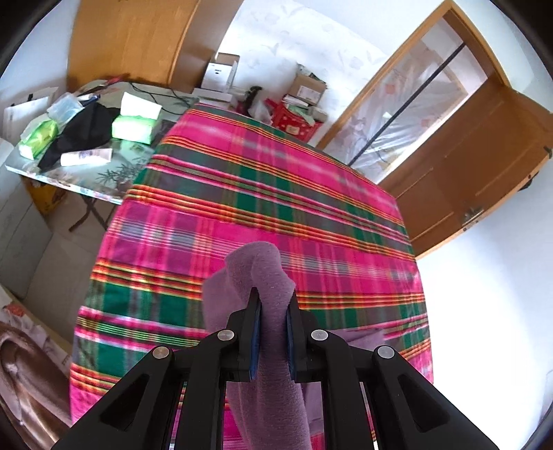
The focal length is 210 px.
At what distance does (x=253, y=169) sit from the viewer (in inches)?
16.46

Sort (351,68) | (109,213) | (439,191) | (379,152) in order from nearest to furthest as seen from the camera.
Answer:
(109,213), (351,68), (439,191), (379,152)

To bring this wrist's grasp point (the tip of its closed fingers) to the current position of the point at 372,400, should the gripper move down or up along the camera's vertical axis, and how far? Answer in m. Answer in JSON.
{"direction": "down", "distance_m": 0.024}

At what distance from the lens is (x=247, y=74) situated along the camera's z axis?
1.071 metres

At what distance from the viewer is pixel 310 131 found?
115.7 centimetres

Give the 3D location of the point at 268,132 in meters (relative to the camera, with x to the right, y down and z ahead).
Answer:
(-0.019, -0.282, 0.522)

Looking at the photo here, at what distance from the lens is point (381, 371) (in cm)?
5.6

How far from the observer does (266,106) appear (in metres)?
1.191

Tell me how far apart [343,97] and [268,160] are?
3.631 ft

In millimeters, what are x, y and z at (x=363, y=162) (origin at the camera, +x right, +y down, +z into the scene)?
(828, -714, 1815)

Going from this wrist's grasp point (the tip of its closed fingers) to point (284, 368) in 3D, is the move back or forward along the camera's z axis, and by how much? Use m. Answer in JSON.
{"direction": "back", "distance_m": 0.043}

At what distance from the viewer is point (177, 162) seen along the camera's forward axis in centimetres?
33.4

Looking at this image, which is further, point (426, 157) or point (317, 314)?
point (426, 157)

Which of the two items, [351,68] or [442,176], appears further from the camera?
[442,176]

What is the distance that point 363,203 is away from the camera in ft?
1.888

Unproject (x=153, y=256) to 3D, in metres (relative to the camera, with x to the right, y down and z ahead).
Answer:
(-0.161, 0.024, 0.247)

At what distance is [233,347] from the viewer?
0.240 ft

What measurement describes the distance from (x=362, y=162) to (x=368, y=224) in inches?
61.60

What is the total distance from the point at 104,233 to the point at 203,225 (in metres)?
0.853

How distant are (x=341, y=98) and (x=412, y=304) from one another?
1.284m

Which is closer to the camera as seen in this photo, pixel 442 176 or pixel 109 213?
pixel 109 213

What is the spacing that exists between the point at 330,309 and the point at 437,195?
136.8 centimetres

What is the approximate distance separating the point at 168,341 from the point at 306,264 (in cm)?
24.8

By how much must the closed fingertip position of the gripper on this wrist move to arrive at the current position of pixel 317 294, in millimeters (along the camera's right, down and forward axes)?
(70, 59, 212)

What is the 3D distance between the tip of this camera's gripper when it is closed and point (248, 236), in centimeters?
21.2

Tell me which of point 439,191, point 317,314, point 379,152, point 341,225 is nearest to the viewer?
point 317,314

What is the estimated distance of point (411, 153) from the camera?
1611 mm
